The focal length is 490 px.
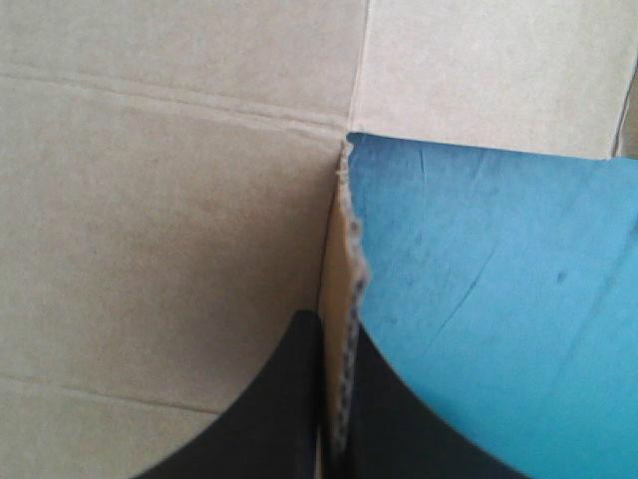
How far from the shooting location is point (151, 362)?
0.182m

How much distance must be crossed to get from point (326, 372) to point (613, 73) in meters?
0.165

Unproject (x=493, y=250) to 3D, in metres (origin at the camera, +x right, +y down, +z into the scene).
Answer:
(0.073, 0.014, 0.206)

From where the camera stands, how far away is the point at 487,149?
0.653ft

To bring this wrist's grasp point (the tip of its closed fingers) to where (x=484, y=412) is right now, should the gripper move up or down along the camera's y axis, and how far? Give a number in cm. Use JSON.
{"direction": "down", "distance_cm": 5.4}

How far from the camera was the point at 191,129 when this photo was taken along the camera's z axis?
0.547ft

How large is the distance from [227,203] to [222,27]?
0.190 feet

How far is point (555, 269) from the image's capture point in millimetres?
209

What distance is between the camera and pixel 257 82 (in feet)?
0.542

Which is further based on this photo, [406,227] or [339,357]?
[406,227]

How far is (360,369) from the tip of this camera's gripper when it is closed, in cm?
3.3

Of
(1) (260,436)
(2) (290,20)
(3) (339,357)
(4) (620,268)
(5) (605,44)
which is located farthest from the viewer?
(4) (620,268)

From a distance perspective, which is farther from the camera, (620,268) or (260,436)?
(620,268)

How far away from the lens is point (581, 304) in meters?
0.213

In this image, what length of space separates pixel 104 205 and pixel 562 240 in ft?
0.591

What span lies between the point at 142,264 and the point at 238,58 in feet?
0.259

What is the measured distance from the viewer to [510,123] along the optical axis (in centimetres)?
18.9

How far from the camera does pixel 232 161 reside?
17.0cm

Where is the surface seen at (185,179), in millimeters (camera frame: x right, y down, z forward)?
(-45, -13, 170)

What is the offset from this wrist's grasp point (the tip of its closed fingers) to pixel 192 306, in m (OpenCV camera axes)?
(-0.047, 0.001, 0.056)

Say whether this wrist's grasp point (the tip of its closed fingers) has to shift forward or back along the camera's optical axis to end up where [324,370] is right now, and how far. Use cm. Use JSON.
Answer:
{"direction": "back", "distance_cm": 2.0}

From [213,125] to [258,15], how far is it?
0.038 metres

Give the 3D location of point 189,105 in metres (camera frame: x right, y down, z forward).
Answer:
(-0.043, -0.037, 0.165)

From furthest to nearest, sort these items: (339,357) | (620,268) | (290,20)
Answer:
(620,268)
(290,20)
(339,357)

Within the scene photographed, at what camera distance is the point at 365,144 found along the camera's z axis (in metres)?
0.196

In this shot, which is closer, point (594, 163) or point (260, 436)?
point (260, 436)
